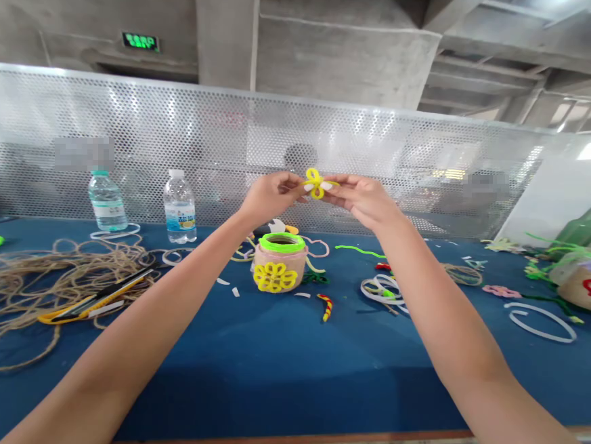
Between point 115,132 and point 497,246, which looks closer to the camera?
point 115,132

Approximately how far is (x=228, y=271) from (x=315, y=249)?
259 mm

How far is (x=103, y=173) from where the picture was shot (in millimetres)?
568

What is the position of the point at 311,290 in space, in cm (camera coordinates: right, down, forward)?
(3.0, 16.9, 39.5)

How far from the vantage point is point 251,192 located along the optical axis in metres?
0.28

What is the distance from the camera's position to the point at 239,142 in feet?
2.17

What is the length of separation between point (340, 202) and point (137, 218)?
656mm

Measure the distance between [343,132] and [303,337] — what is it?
707mm

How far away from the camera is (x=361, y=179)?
313 millimetres

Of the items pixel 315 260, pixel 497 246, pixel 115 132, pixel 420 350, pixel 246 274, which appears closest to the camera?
pixel 420 350

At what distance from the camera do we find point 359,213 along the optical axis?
12.05 inches

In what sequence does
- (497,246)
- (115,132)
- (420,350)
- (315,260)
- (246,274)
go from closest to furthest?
(420,350)
(246,274)
(315,260)
(115,132)
(497,246)

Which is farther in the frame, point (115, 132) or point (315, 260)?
point (115, 132)

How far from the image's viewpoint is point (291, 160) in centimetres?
70.5

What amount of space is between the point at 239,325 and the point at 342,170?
64.1 centimetres

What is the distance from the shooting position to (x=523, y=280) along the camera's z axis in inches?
21.06

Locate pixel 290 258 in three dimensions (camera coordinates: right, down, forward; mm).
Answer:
(-7, 78, 344)

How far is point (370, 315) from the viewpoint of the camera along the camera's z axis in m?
0.34

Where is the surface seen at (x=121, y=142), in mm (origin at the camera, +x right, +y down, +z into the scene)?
(-504, -303, 634)

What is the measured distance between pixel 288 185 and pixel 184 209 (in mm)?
329

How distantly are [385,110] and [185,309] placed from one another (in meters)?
0.80

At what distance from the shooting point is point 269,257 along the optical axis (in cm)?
34.3

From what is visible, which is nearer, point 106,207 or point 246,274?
point 246,274
